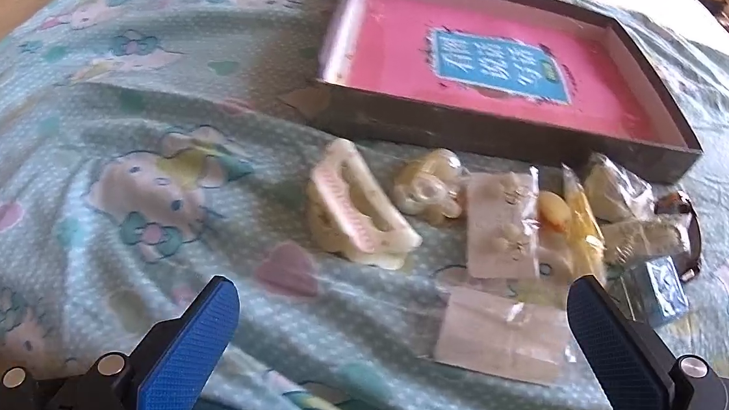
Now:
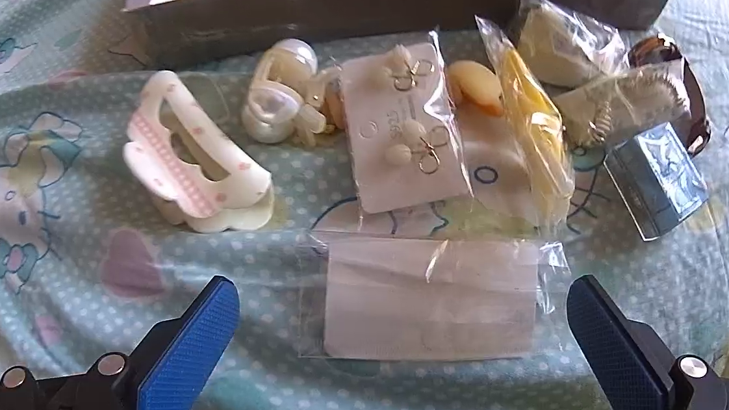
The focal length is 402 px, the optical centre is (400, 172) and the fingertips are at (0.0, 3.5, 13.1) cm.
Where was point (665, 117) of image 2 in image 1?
[669, 252]
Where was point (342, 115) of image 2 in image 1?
[464, 208]
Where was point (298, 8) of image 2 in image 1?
[439, 121]
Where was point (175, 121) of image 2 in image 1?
[349, 179]
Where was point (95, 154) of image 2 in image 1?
[266, 180]
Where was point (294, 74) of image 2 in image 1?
[444, 173]
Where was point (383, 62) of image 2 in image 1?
[498, 180]
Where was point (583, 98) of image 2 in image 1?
[617, 231]
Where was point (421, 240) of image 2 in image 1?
[508, 299]
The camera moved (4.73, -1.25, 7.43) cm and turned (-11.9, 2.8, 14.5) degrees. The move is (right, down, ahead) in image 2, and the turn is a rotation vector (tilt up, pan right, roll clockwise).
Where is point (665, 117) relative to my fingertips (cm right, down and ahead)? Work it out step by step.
Match in image 1: (669, 252)
Lens distortion: too large to triangulate
Depth by eye ≈ 15.8 cm
Right of the camera ≈ 12.5 cm
Down from the camera ≈ -2.6 cm
Offset = (right, down, depth) - fingertips = (12.5, -2.6, 15.8) - (0.0, 3.5, 13.1) = (12.5, -6.1, 2.7) cm
Between the fingers? no
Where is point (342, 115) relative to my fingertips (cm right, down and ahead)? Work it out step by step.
Match in image 1: (464, 208)
Lens distortion: small
With the camera's turn undone = (464, 208) rotated by (11.9, -2.8, -14.5) degrees = (441, 110)
Disparity in x = 441 - 342 = 99 px
Pixels from centre = 441 - 400 = 41 px
Depth = (focal length × move right - pixels from centre × move ahead) / disparity = (402 × 4.73 - 41 × 7.43) / 99 = (1901.46 - 304.63) / 99 = 1596.83 / 99 = 16.1 cm
Right of the camera = (x - centre x) × depth / focal length = (342 - 400) × 16.1 / 402 = -2.3 cm
Down from the camera = (y - centre y) × depth / focal length = (115 - 172) × 16.1 / 402 = -2.3 cm
Offset = (right, down, depth) - fingertips = (-2.3, -2.3, 16.1) - (0.0, 3.5, 13.1) = (-2.3, -5.8, 3.0) cm
Between the fingers? no
